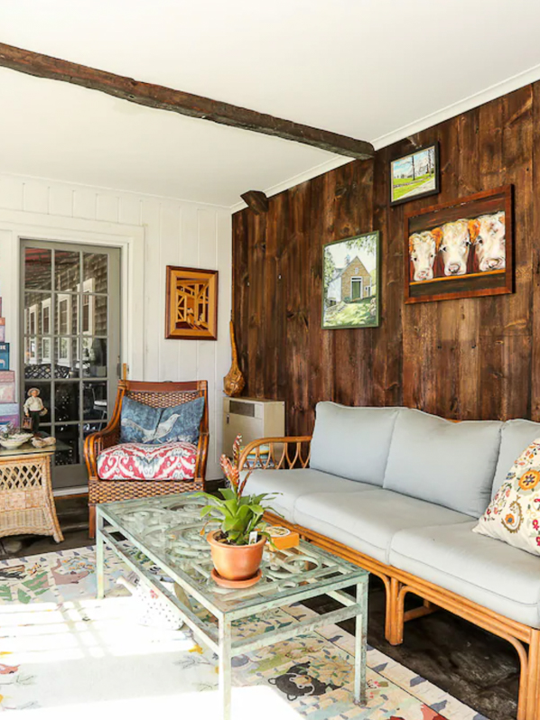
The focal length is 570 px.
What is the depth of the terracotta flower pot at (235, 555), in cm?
178.5
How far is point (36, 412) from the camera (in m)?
4.332
